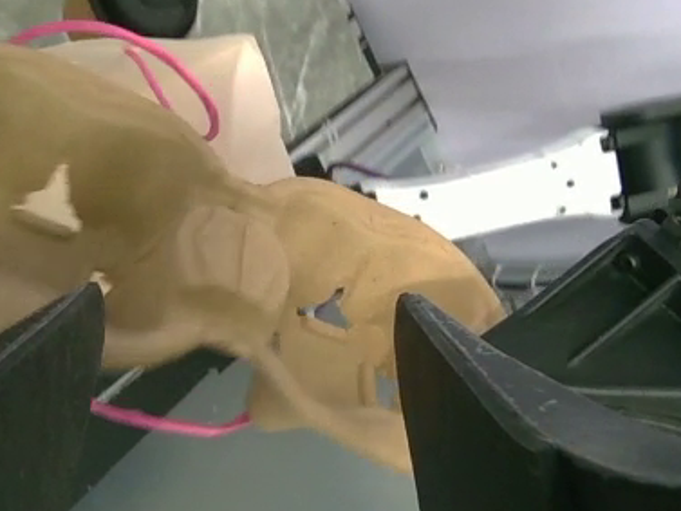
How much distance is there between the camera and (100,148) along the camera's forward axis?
209mm

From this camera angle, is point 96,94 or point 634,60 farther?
point 634,60

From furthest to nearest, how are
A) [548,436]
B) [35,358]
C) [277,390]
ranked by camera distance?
[277,390], [35,358], [548,436]

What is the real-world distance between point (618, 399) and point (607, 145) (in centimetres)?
35.4

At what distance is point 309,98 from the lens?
2.405 ft

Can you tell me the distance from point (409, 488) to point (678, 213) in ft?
2.079

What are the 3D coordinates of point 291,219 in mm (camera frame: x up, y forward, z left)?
(13, 241, 17)

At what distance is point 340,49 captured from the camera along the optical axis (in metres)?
0.765

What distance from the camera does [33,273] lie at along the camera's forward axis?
205 mm

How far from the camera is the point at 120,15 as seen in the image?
18.68 inches

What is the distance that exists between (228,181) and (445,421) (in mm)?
136

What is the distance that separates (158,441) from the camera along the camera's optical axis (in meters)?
0.599

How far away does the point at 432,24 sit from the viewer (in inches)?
30.66

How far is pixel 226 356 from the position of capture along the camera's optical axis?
649 millimetres

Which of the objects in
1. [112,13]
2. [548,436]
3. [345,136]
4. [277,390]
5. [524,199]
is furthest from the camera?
[345,136]

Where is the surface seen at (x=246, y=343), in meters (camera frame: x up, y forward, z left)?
(-0.024, 0.197, 0.026)

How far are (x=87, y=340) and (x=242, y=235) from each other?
0.085m

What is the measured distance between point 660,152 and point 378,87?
34.4 centimetres

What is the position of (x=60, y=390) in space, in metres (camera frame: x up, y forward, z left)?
(-0.023, 0.118, 0.048)

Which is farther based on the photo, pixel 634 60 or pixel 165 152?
pixel 634 60

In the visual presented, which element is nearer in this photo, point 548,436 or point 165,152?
point 548,436

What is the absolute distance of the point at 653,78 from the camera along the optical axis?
2.246ft

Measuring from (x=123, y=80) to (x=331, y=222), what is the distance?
129mm
